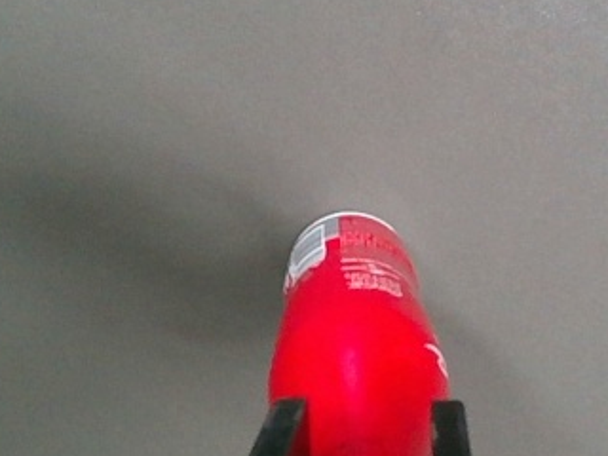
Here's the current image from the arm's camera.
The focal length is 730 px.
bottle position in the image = (350, 341)
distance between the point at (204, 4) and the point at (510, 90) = 122 millimeters
